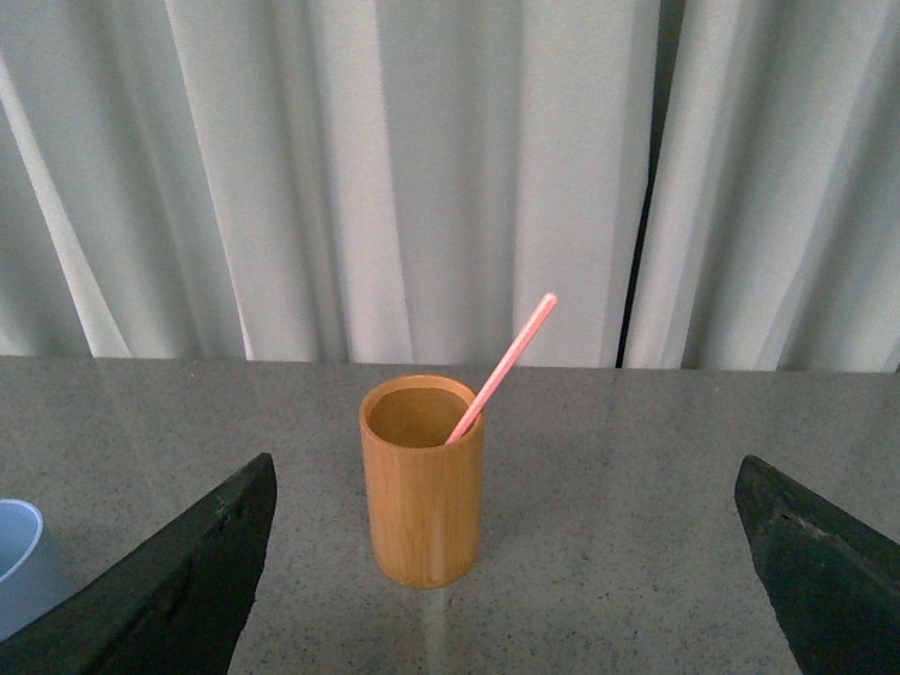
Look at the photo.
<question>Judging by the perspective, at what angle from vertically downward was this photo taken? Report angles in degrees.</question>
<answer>62 deg</answer>
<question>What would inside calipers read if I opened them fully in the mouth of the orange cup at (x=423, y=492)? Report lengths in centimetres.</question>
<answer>7.1 cm</answer>
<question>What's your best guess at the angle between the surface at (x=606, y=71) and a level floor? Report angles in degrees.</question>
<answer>84 deg</answer>
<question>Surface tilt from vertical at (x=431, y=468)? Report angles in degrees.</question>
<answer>1 deg</answer>
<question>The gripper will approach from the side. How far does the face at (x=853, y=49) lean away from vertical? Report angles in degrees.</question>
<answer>3 deg</answer>
